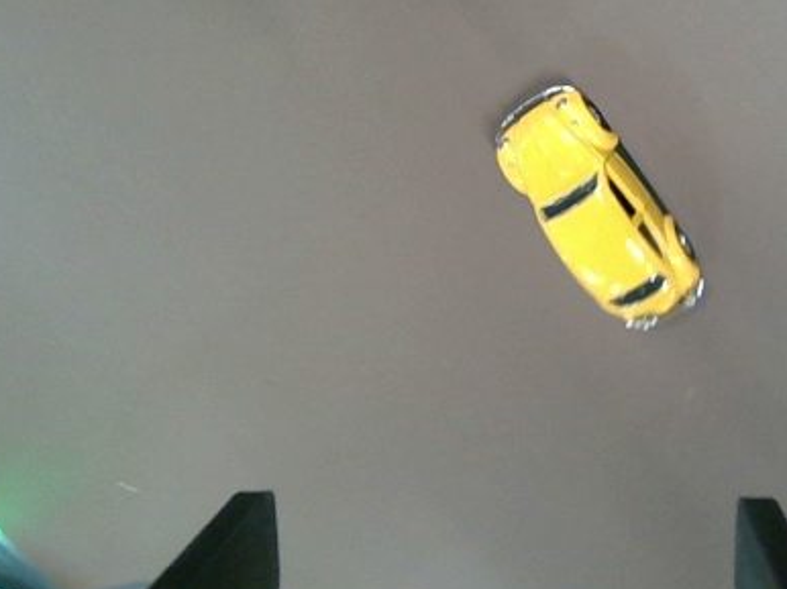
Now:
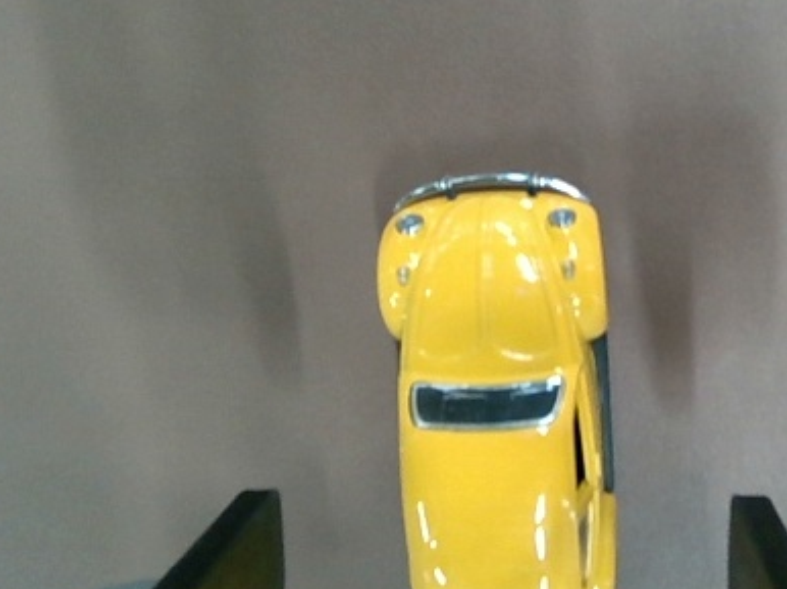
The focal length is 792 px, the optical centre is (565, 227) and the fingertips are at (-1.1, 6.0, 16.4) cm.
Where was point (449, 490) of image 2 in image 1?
[574, 242]
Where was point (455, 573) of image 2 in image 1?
[600, 274]
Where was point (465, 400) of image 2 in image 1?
[560, 203]
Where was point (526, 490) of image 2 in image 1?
[607, 227]
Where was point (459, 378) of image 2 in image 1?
[554, 196]
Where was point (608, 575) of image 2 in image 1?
[680, 249]
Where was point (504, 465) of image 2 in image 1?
[590, 220]
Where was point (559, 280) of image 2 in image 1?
[574, 131]
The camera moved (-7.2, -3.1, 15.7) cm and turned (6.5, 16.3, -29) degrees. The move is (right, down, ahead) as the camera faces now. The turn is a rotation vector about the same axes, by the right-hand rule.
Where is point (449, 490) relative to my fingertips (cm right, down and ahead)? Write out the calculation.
Match in image 1: (574, 242)
Lens distortion: small
Without the rotation = (574, 242) rotated by (-6.5, -16.3, 29) degrees = (320, 276)
Shift in y = 276 − 490 = -214 px
Pixels from centre = 276 − 227 = 49 px
Depth = (focal length × move down − pixels from centre × move ahead) ÷ shift = (792 × (-3.1) − 49 × 15.7) ÷ (-214) = (-2455.2 − 769.3) ÷ (-214) = -3224.5 ÷ (-214) = 15.1 cm
Right of the camera = (x − centre x) × depth ÷ focal length = (449 − 565) × 15.1 ÷ 792 = -2.2 cm
Down from the camera = (y − centre y) × depth ÷ focal length = (490 − 227) × 15.1 ÷ 792 = 5.0 cm
Offset = (right, down, depth) − fingertips = (-2.2, 5.0, 15.1) − (-1.1, 6.0, 16.4) = (-1.1, -1.0, -1.3) cm
Is that point where the fingertips would close? maybe
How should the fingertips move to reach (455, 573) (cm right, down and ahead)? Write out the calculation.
Match in image 1: (600, 274)
Lens distortion: small
Without the rotation = (600, 274) rotated by (-6.5, -16.3, 29) degrees = (327, 319)
Shift in y = 319 − 573 = -254 px
Pixels from centre = 319 − 227 = 92 px
Depth = (focal length × move down − pixels from centre × move ahead) ÷ shift = (792 × (-3.1) − 92 × 15.7) ÷ (-254) = (-2455.2 − 1444.4) ÷ (-254) = -3899.6 ÷ (-254) = 15.4 cm
Right of the camera = (x − centre x) × depth ÷ focal length = (455 − 565) × 15.4 ÷ 792 = -2.1 cm
Down from the camera = (y − centre y) × depth ÷ focal length = (573 − 227) × 15.4 ÷ 792 = 6.7 cm
Offset = (right, down, depth) − fingertips = (-2.1, 6.7, 15.4) − (-1.1, 6.0, 16.4) = (-1.0, 0.7, -1.0) cm
Is that point where the fingertips would close? yes
